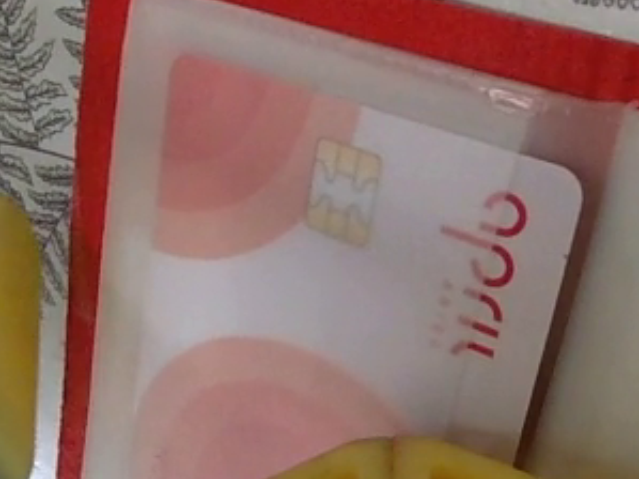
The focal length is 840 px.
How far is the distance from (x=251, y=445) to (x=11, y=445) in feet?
0.108

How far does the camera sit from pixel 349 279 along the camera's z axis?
4.06 inches

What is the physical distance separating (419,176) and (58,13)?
0.073 meters

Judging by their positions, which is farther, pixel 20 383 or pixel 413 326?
pixel 20 383

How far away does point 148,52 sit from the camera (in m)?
0.115

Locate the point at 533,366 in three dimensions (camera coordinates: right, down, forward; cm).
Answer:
(2.4, 1.4, 9.2)

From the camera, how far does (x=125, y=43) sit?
11.8 cm

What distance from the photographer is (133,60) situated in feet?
0.386

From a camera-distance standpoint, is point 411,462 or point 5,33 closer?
point 411,462

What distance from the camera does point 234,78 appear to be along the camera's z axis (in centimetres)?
10.7

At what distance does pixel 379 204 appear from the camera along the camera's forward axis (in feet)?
0.322

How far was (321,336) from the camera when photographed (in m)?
0.108

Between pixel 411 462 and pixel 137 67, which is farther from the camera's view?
pixel 137 67

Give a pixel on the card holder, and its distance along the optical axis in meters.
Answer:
(334,13), 0.098 meters

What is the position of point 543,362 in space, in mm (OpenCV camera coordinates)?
(25, 13, 92)

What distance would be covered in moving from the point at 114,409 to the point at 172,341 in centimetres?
2.1

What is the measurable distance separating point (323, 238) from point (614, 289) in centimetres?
3.6

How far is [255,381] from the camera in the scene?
117mm
